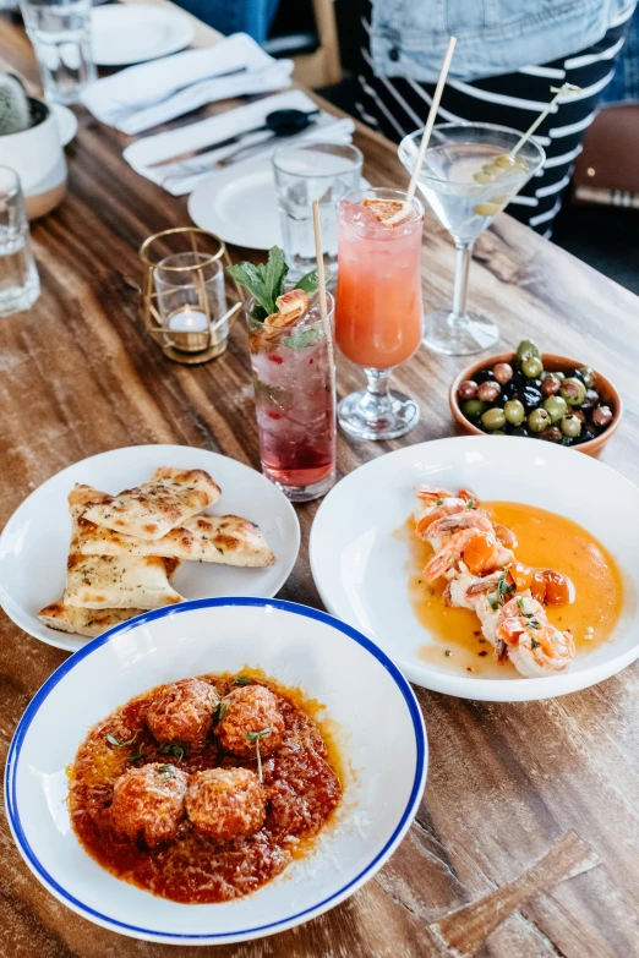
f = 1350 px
I'd like to know the width of the white ceramic plate at pixel (196, 653).
9.3 inches
I'm about to grab the white plate with meatballs at pixel (214, 770). How wide is it?
9.4 inches
Would you say the glass tumbler at pixel (295, 401) is wider than 1.1 inches? Write 1 for yes and 0 for no.
1
Work out how far the white plate with meatballs at pixel (214, 770) is from the white ceramic plate at pixel (196, 653).
3.3 inches
